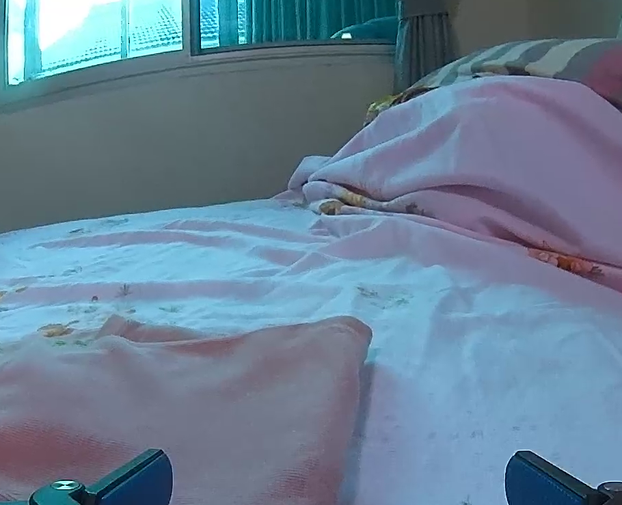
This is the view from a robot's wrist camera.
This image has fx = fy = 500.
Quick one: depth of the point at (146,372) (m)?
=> 0.291
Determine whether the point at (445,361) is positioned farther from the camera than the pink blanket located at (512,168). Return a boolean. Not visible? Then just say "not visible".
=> false
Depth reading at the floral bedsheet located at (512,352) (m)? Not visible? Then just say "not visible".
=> 0.303
